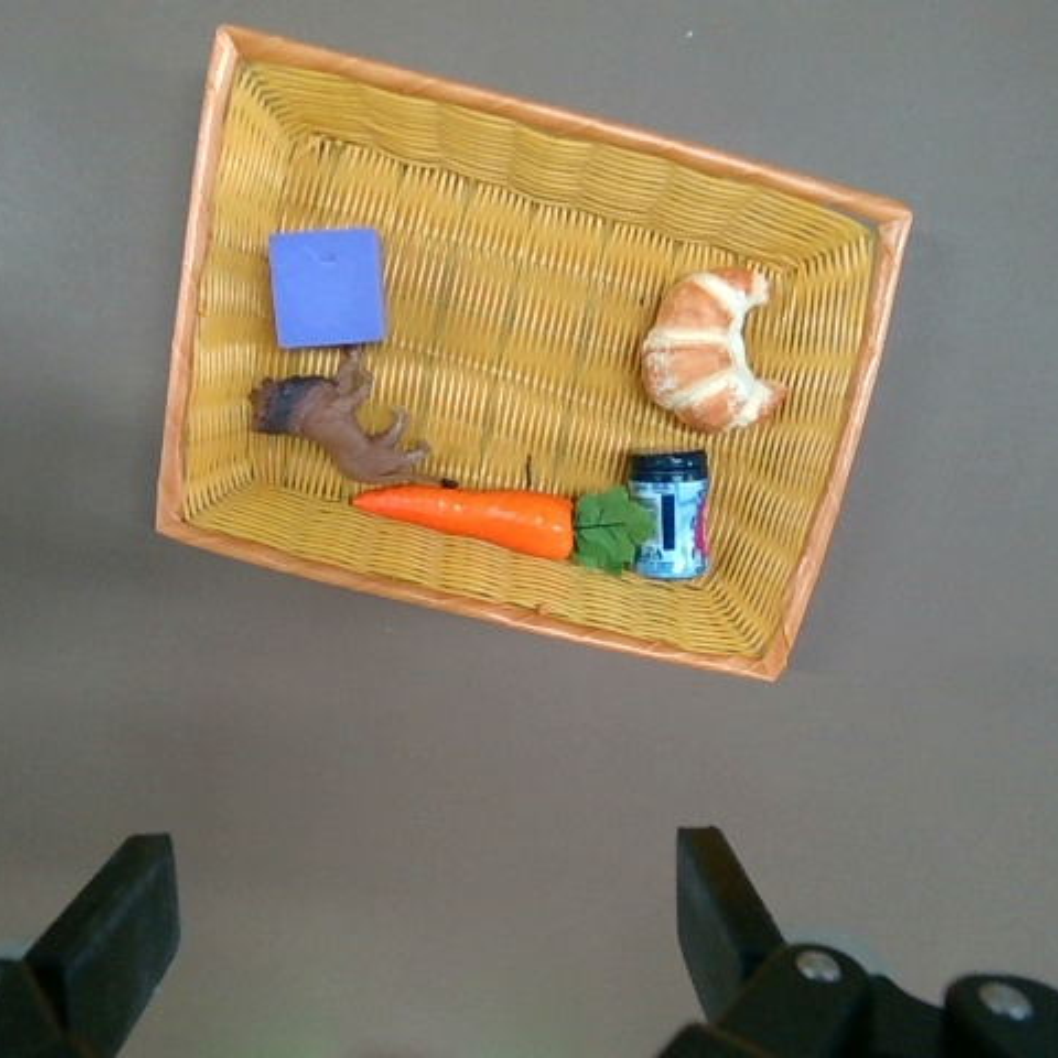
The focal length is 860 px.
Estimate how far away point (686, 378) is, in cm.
50.3
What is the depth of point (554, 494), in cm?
54.8
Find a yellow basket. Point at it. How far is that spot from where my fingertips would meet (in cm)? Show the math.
Where the fingertips would meet: at (429, 843), depth ≈ 16.4 cm
Yellow basket: at (536, 225), depth ≈ 52.4 cm
Ahead = object depth − fingertip depth = 52.4 − 16.4 = 36.0 cm
Right of the fingertips ≈ 4.2 cm
Down from the fingertips ≈ -24.9 cm
Distance = √(ahead² + right² + down²) = √(36.0² + 4.2² + (-24.9)²) = 44.0 cm
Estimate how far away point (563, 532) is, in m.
0.531
